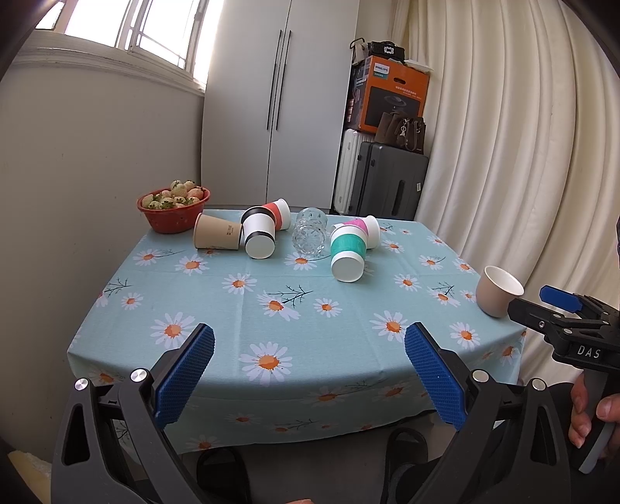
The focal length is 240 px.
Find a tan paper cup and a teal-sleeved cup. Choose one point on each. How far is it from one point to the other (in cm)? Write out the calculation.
Tan paper cup: pixel (498, 287), depth ~ 32.5 cm
Teal-sleeved cup: pixel (349, 240), depth ~ 41.1 cm
Difference across the image ~ 27.4 cm
Depth difference = 41.1 - 32.5 = 8.6 cm
Total distance = sqrt(difference across the image**2 + depth difference**2) = sqrt(27.4**2 + 8.6**2) = 28.7 cm
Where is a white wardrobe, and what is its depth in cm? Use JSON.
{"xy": [281, 60], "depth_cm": 120.1}
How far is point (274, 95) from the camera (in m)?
1.342
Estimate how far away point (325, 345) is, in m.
0.287
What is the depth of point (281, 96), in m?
1.355
